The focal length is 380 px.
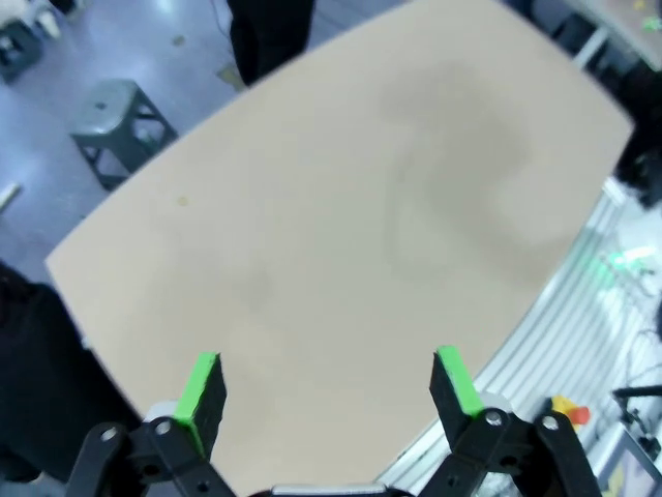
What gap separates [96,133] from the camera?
3.587 ft

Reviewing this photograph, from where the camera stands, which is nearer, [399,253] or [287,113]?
[399,253]

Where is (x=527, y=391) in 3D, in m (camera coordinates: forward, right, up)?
(0.631, 0.386, -0.269)

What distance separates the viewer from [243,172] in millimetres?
572

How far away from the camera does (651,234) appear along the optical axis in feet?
2.089

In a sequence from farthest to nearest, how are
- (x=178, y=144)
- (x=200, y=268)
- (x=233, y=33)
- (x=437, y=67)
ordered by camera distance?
(x=233, y=33) → (x=437, y=67) → (x=178, y=144) → (x=200, y=268)

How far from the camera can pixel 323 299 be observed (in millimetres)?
523

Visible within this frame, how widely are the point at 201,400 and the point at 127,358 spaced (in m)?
0.457

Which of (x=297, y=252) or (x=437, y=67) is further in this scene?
(x=437, y=67)

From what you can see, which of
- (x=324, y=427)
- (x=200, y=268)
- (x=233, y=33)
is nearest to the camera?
(x=324, y=427)

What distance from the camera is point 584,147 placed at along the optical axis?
656mm

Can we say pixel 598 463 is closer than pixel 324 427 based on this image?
No

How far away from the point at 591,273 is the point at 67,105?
237.5 cm

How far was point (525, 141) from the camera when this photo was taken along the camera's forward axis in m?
0.638

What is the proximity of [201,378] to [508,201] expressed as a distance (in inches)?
23.93

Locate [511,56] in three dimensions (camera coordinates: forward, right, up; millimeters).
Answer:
(713, 420, 457)

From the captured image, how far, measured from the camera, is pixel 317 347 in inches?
19.83

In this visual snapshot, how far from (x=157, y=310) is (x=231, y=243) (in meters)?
0.146

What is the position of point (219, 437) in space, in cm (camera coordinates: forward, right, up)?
(45.7, -15.0, -25.0)

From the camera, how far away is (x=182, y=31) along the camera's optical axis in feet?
5.742

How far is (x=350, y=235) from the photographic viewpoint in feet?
1.816

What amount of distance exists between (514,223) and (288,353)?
1.391ft

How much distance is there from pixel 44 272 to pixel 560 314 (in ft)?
6.201
